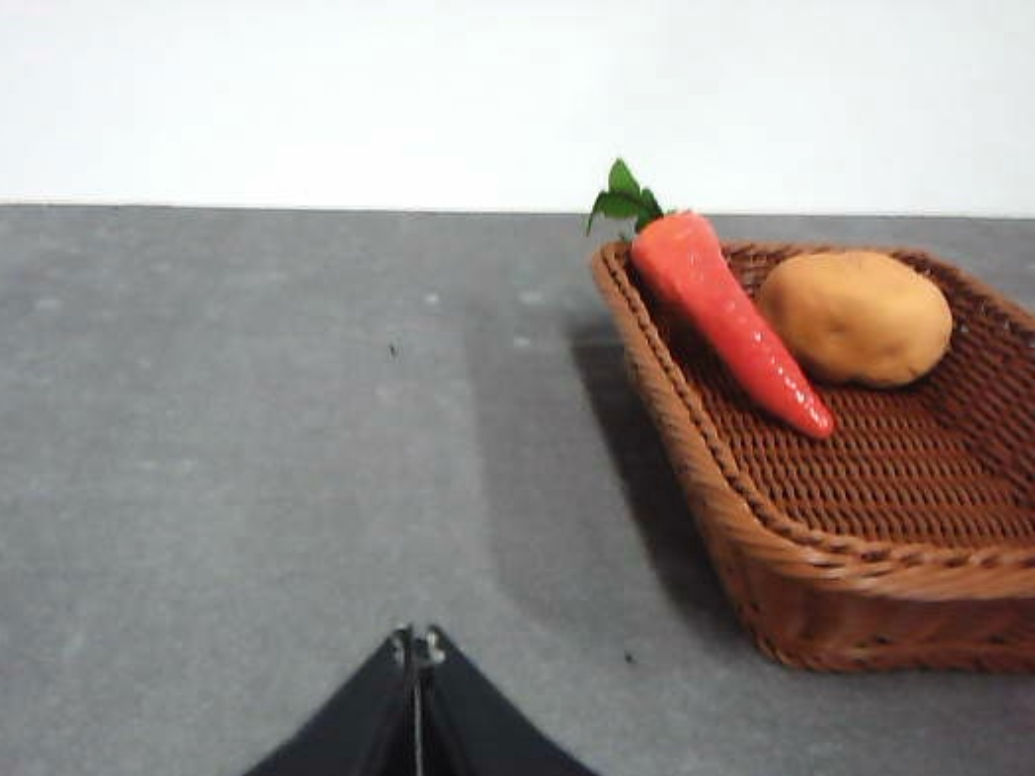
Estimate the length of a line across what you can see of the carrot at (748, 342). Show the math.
Physical size ≈ 17.1 cm
Edge pixels: (612, 170), (823, 437)
Apparent size = sqrt((823 - 612)^2 + (437 - 170)^2) = 340 px
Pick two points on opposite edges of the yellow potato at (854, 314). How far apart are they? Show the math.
Physical size ≈ 6.2 cm
Edge pixels: (854, 251), (854, 380)
Apparent size = 380 - 251 = 129 px
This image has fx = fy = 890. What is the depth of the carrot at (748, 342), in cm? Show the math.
Depth = focal length * physical size / apparent size = 890 * 17.1 / 340 = 44.8 cm
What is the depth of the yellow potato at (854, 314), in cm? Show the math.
Depth = focal length * physical size / apparent size = 890 * 6.2 / 129 = 42.8 cm
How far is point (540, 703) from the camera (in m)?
0.284
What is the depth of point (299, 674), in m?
0.290
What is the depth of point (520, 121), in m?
0.702
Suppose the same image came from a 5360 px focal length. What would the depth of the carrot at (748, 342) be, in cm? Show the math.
Depth = focal length * physical size / apparent size = 5360 * 17.1 / 340 = 269.6 cm
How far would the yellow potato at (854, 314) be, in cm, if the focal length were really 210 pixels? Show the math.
Depth = focal length * physical size / apparent size = 210 * 6.2 / 129 = 10.1 cm
